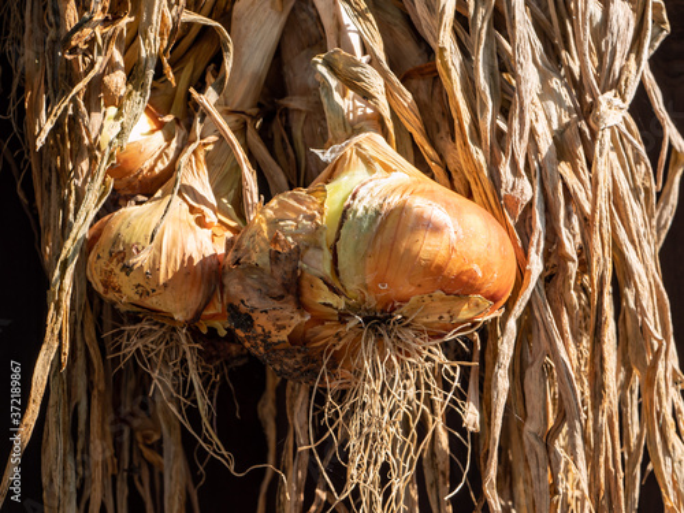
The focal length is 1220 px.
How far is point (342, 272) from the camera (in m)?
0.447
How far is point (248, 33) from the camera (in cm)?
54.4
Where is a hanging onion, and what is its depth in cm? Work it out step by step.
Location: (363, 263)
Endpoints: (226, 298), (500, 227)
Apparent size = √((500 - 226)² + (298 - 227)²) = 283 px
Real size ≈ 10.5 cm
Distance = focal length · real size / apparent size = 1220 · 10.5 / 283 = 45.3 cm
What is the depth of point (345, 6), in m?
0.519
